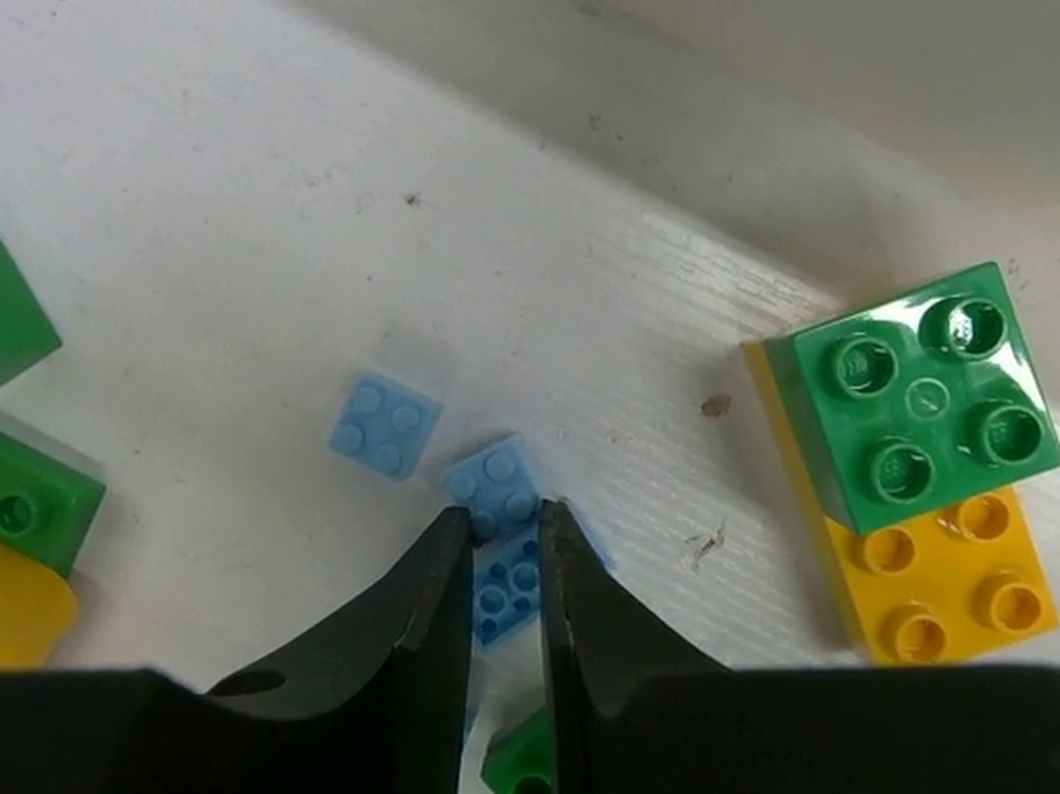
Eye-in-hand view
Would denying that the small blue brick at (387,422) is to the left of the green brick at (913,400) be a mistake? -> yes
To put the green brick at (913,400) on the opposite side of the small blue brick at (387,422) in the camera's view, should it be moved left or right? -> left
